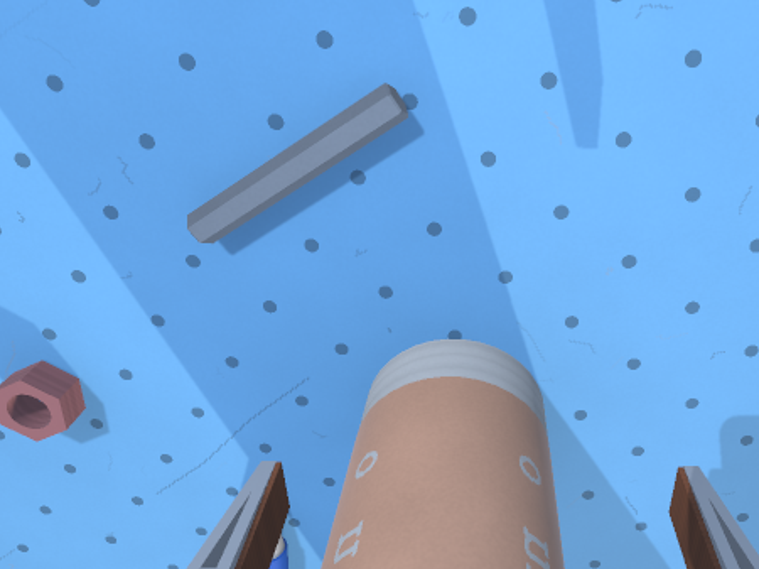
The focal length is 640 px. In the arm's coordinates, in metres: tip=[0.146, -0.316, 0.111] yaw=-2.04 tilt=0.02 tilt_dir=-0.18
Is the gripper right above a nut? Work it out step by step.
Nut: at (34, 412)
Going straight down, the gripper lands at: (479, 422)
Offset right in the picture ~ -0.111 m
Offset up in the picture ~ -0.009 m
Picture right, in the arm's axes = (cos(yaw), sin(yaw)) = (cos(-2.04), sin(-2.04)) = (-0.452, -0.892)
Picture up, in the arm's axes = (-sin(yaw), cos(yaw)) = (0.892, -0.452)
Move = offset right * picture right + offset up * picture up = -0.111 * (-0.452, -0.892) + (-0.009) * (0.892, -0.452) = (0.042, 0.103) m
Target = tip + move = (0.146, -0.316) + (0.042, 0.103) = (0.188, -0.213) m
Length of the move = sqrt(0.042**2 + 0.103**2) = 0.111 m
Lined up (within 0.02 m)? 0.111 >= 0.02, so no
